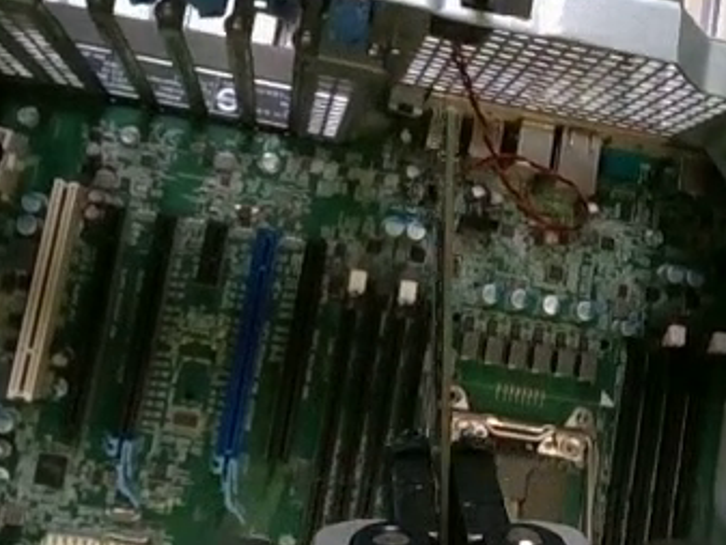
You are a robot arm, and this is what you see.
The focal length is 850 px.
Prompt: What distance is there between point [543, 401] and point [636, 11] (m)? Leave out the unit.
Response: 0.188

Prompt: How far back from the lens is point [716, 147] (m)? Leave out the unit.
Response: 0.320

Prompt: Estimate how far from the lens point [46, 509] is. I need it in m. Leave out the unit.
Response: 0.335

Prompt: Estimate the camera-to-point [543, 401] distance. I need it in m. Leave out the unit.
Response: 0.359

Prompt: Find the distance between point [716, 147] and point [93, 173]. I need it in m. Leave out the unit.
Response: 0.246

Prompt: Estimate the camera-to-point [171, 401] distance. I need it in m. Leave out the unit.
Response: 0.343

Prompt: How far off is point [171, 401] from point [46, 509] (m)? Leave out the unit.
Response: 0.063

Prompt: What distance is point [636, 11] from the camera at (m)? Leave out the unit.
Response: 0.215

